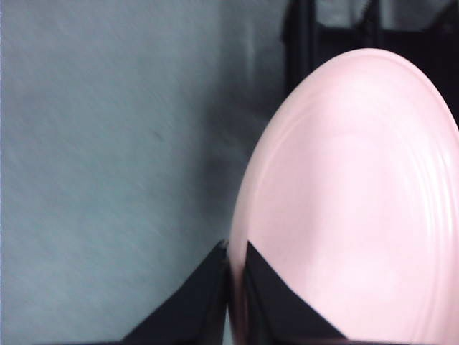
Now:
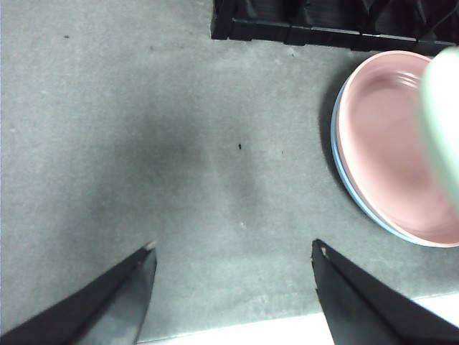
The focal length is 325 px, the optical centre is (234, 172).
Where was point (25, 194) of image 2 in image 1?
[126, 272]
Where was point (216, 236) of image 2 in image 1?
hidden
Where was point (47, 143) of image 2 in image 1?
[143, 230]
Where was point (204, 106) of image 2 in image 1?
hidden
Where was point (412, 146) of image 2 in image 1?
out of view
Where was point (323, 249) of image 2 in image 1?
on the gripper
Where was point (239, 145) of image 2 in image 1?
hidden
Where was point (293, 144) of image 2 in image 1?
hidden
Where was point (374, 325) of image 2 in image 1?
on the gripper
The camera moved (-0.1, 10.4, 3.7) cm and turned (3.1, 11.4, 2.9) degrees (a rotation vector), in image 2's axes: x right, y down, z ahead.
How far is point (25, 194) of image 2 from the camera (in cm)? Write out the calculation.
In image 1: (126, 272)
Lens distortion: small
With the camera's turn undone = (126, 272) rotated by (-3.1, -11.4, -2.9) degrees = (51, 310)
Parallax in y = 310 - 194 = 116 px
Pixels from centre = 310 - 172 = 138 px
Depth = (focal length * move down - pixels from centre * move ahead) / parallax = (325 * 10.4 - 138 * 3.7) / 116 = (3380 - 510.6) / 116 = 2869.4 / 116 = 24.7 cm
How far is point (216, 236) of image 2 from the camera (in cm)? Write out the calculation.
In image 1: hidden, so can't triangulate
Depth ≈ 27.9 cm
